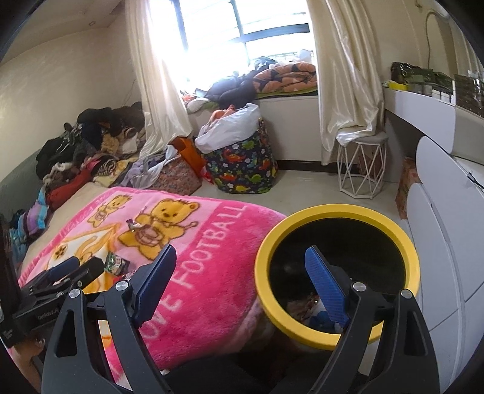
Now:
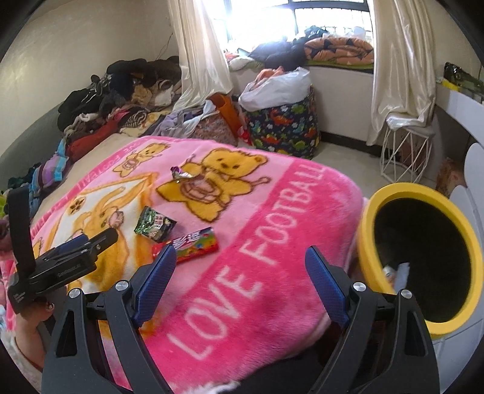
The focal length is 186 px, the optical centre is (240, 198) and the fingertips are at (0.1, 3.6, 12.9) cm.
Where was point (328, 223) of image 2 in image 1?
[238, 254]
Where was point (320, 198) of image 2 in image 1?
[234, 233]
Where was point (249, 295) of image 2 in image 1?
[172, 308]
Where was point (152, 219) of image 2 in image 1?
[114, 260]
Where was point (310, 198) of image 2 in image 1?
[225, 235]
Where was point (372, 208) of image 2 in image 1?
[272, 238]
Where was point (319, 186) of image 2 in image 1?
[236, 223]
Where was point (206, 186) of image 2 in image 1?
[153, 232]
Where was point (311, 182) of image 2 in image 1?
[229, 221]
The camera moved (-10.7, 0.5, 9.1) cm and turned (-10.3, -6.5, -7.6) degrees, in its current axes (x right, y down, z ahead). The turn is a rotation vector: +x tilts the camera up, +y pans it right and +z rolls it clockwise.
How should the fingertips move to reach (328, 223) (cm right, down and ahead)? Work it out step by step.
Match in image 1: (238, 254)
Lens distortion: too large to triangulate
Depth ≈ 25.3 cm
Right of the camera ≈ 13.1 cm
Down from the camera ≈ 3.7 cm
Offset = (right, down, depth) - fingertips = (13.1, 3.7, 25.3) - (0.1, 3.6, 12.9) = (13.0, 0.1, 12.4) cm
Between the fingers? no
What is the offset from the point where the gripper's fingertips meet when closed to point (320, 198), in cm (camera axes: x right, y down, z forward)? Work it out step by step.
Match in image 1: (234, 233)
Lens distortion: too large to triangulate
Depth ≈ 28.8 cm
Right of the camera ≈ 13.2 cm
Down from the camera ≈ -0.1 cm
Offset = (right, down, depth) - fingertips = (13.2, -0.1, 28.8) - (0.1, 3.6, 12.9) = (13.1, -3.7, 15.9) cm
Between the fingers? no
